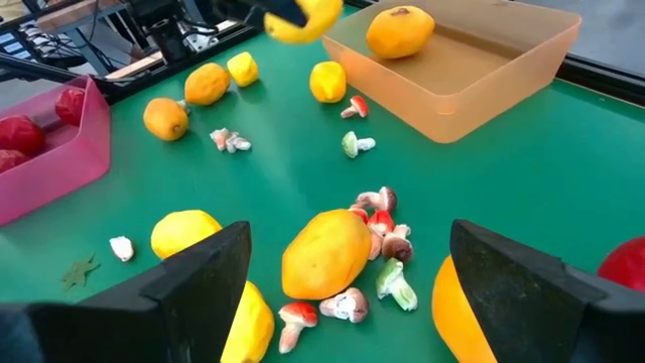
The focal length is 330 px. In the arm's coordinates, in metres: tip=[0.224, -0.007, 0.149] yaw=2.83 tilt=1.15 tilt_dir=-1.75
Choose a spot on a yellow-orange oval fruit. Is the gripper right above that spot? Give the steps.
Yellow-orange oval fruit: pixel (325, 251)
Where the gripper would land: below the picture
Offset right in the picture ~ -0.040 m
Offset up in the picture ~ 0.065 m
Picture right, in the arm's axes = (cos(yaw), sin(yaw)) = (cos(2.83), sin(2.83)) = (-0.952, 0.307)
Picture up, in the arm's axes = (-sin(yaw), cos(yaw)) = (-0.307, -0.952)
Move = offset right * picture right + offset up * picture up = -0.040 * (-0.952, 0.307) + 0.065 * (-0.307, -0.952) = (0.018, -0.074) m
Goal = tip + move = (0.224, -0.007) + (0.018, -0.074) = (0.242, -0.081) m
Length of the move = sqrt(0.018**2 + (-0.074)**2) = 0.076 m
Lined up (within 0.02 m)? 0.076 >= 0.02, so no
